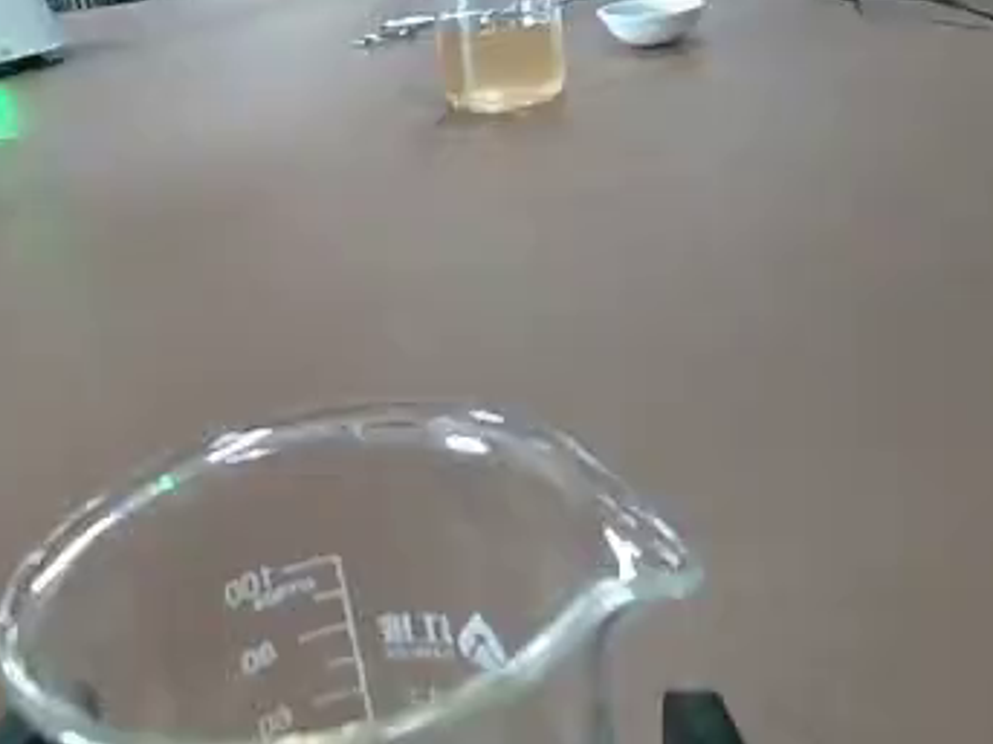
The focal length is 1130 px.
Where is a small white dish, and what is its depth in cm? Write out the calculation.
Pixel: (649, 21)
Edges: (604, 25), (696, 18)
Size in pixels = sqrt((696 - 604)^2 + (25 - 18)^2) = 92 px
Real size: about 5.7 cm
Distance = focal length * real size / size in pixels = 1130 * 5.7 / 92 = 70.0 cm
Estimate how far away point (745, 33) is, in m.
0.736
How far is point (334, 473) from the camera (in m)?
0.132
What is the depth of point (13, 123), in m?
0.809
